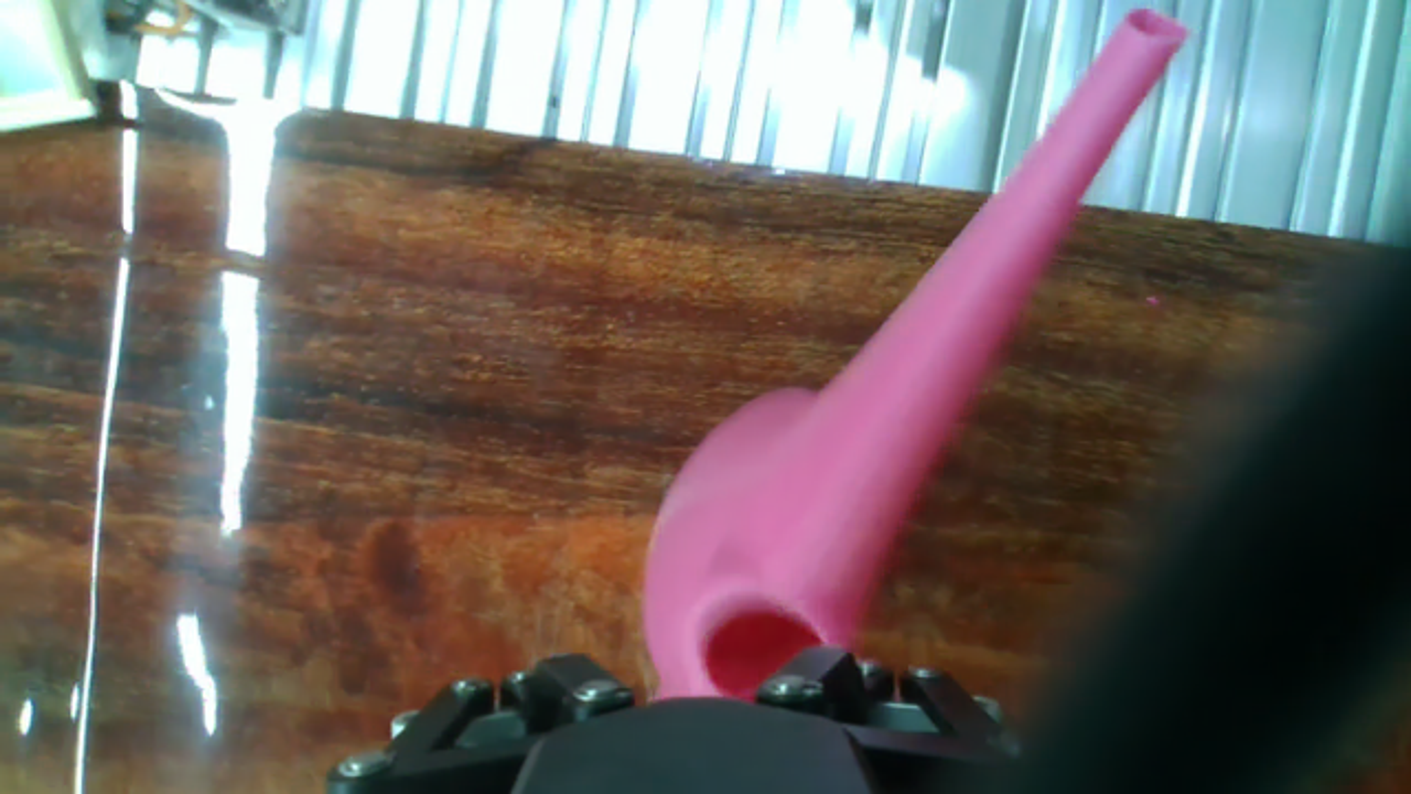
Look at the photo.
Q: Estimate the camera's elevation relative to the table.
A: The camera is at 543 mm.
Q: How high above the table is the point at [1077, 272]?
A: It's 0 mm up.
